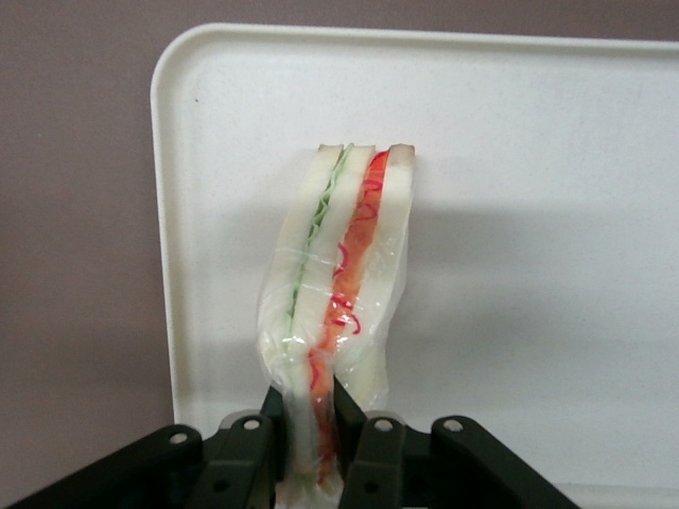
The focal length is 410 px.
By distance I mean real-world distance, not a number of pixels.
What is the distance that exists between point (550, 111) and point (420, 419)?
181 millimetres

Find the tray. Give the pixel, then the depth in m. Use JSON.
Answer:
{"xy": [530, 159], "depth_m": 0.204}

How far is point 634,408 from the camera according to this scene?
0.782ft

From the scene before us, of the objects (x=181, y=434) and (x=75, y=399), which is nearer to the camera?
(x=181, y=434)

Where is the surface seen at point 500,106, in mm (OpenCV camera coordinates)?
(76, -74, 198)

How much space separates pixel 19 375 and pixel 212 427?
0.392 feet

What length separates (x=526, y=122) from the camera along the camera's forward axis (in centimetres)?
20.0

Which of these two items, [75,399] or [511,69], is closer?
[511,69]

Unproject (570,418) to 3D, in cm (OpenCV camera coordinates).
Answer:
(13.4, 9.3, 24.1)

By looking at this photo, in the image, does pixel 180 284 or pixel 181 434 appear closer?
pixel 181 434

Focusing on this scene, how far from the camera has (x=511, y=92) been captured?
0.644 ft

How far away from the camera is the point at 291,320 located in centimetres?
14.4

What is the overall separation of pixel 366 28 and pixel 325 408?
16.9 cm

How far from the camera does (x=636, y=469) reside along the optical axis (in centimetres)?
24.9

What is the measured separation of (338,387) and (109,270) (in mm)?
159

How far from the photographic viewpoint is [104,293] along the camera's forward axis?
0.230 meters

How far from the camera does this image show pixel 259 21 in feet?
0.634

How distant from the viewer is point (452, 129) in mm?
201
